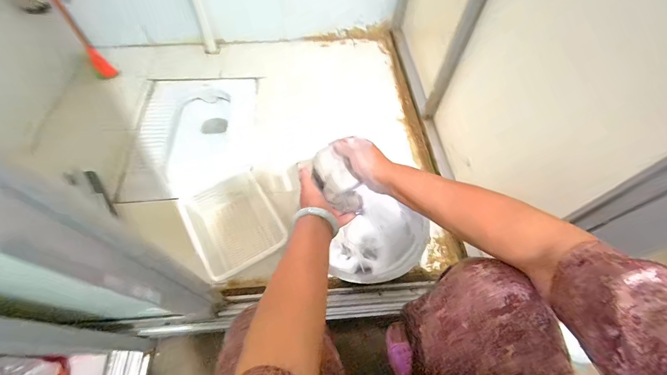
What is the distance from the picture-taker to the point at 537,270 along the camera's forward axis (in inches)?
12.28

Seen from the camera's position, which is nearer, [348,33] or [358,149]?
[358,149]

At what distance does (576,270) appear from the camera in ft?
0.849

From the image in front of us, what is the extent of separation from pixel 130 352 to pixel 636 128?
1071 mm

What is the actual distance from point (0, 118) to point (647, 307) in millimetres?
1428

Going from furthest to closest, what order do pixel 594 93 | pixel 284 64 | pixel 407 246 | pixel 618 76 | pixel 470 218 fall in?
pixel 284 64 > pixel 407 246 > pixel 594 93 > pixel 618 76 > pixel 470 218

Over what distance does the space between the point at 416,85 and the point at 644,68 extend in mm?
803

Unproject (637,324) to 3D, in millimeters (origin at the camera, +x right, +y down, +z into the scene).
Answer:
(219, 99, 207)

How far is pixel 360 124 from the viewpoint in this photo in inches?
46.48

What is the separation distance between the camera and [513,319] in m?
0.304

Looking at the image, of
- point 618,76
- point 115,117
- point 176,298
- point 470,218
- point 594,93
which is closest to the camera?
point 470,218

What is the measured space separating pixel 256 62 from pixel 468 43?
885 mm

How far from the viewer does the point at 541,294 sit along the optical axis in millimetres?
310

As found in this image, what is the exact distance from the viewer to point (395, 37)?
4.513 feet

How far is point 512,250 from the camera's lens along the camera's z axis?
0.330 m

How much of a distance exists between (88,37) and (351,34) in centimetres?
105.6

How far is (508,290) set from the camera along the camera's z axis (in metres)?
0.316

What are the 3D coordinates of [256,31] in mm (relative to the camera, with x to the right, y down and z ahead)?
(-379, -768, 1413)

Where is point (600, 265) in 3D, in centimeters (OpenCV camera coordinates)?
(23.1, 6.7, 24.8)

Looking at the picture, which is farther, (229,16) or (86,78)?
(229,16)

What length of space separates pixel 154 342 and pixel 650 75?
105.5 cm

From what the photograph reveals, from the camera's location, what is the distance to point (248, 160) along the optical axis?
3.477 feet

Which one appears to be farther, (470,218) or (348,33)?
(348,33)
